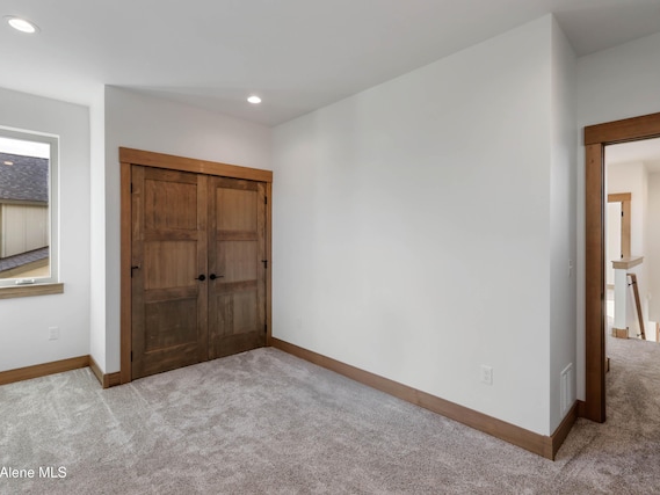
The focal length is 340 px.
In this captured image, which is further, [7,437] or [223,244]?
[223,244]

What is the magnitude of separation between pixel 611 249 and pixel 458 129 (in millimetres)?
6771

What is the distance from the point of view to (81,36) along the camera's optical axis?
2.27 metres

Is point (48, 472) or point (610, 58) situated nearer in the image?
point (48, 472)

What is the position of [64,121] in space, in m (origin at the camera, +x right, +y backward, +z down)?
(-2.68, -3.36, -1.27)

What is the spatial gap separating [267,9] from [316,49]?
54 cm

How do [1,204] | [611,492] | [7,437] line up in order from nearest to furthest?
[611,492] → [7,437] → [1,204]

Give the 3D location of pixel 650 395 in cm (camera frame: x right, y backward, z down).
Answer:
(271, -301, 126)

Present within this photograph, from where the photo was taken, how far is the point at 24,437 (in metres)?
2.24

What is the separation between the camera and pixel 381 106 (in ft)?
10.1

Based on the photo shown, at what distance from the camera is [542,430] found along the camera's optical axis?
7.17 ft

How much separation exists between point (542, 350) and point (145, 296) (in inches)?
131

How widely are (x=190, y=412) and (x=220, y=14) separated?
2807 mm

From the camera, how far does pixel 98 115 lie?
3.20 metres

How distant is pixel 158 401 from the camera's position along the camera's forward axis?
9.19ft

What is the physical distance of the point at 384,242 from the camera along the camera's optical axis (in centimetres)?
307

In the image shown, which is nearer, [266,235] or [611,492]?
[611,492]

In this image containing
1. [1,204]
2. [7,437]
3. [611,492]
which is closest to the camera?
[611,492]

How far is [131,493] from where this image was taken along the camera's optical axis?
1775mm

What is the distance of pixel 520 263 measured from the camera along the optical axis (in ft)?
7.53

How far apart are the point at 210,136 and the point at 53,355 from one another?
9.03 feet

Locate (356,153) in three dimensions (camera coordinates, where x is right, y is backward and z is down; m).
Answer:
(0.25, -3.31, -0.91)

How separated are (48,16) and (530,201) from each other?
3.24 m
